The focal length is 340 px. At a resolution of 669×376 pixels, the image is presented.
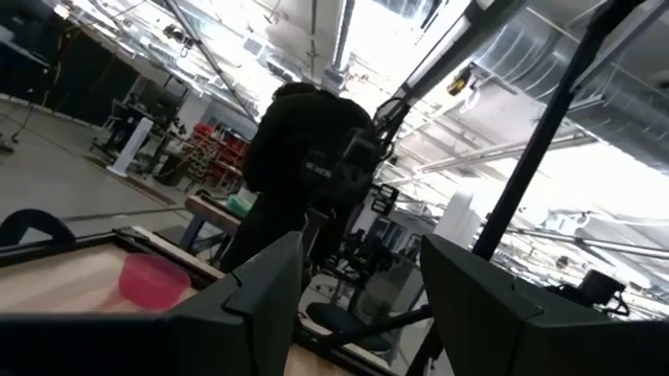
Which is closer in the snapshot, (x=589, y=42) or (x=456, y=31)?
(x=589, y=42)

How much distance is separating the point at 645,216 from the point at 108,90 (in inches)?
277.54

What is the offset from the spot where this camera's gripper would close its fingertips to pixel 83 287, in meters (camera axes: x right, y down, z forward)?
(-0.397, 0.129, 0.402)

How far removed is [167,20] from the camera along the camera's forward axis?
5042 millimetres

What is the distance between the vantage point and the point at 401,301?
2708 mm

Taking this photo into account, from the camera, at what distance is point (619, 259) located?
13.899ft

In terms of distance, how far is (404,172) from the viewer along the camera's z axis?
5.22 meters

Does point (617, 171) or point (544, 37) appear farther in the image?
point (617, 171)

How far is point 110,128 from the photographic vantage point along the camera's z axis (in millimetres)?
5155

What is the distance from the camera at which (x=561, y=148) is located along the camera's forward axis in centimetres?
327.2

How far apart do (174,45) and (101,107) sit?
139.2cm

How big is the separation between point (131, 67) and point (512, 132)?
5390mm

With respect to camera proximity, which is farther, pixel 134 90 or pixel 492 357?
pixel 134 90

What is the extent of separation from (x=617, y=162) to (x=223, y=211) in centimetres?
337.0

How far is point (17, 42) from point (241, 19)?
238.2 centimetres

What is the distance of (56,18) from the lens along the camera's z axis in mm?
3716

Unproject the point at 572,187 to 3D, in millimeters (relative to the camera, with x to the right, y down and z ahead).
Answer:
(2695, -40, 3839)

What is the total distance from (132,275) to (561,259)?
213.53 inches

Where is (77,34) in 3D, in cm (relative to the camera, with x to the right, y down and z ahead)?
(-337.9, -203.7, 437.0)

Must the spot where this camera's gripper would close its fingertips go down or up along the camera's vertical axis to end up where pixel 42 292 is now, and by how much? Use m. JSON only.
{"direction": "down", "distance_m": 0.119}

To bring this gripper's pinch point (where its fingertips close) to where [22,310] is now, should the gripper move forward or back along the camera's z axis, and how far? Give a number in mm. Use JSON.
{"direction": "forward", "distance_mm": 294}

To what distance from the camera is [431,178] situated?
204.09 inches

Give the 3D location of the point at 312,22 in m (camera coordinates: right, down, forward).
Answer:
(-0.269, -1.833, 3.664)

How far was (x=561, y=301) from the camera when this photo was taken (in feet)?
0.20

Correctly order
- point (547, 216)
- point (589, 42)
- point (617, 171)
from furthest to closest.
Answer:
point (547, 216)
point (617, 171)
point (589, 42)

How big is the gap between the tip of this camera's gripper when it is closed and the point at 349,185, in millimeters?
504

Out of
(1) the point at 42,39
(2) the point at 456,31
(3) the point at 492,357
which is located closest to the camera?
(3) the point at 492,357
